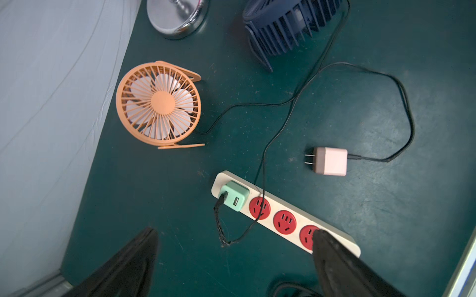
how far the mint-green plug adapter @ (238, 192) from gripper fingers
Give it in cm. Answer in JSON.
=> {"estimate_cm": 15.6}
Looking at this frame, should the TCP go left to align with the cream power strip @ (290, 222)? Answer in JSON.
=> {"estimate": false}
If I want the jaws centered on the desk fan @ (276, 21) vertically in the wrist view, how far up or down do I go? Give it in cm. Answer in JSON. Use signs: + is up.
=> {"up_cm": 12.3}
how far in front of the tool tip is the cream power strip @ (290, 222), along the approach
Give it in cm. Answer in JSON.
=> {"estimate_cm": 12.6}
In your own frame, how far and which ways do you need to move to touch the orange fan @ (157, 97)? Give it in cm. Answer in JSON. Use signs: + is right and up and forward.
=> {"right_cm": -12.5, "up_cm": 3.0, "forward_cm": 20.9}
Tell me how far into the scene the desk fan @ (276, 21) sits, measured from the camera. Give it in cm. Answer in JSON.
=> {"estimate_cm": 21.0}
